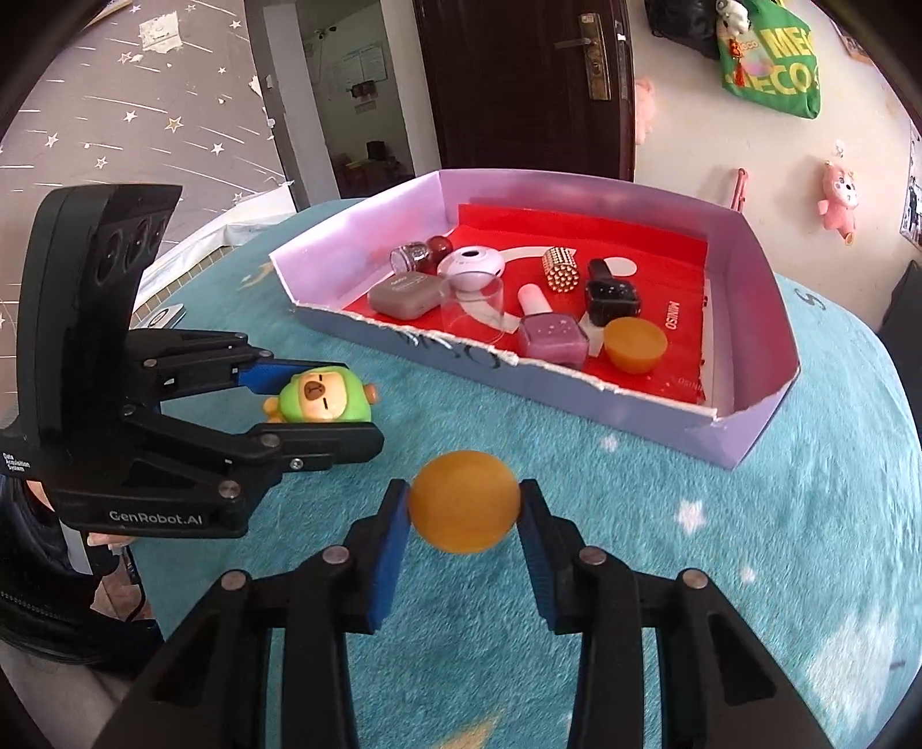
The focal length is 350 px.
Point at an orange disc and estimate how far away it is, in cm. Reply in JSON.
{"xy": [635, 344], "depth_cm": 16.9}
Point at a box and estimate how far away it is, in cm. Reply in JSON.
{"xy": [328, 266], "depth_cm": 25.8}
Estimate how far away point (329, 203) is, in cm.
57.7
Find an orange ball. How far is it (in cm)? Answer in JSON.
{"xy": [465, 500], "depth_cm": 10.3}
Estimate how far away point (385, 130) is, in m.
3.205
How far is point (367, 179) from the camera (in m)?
3.574
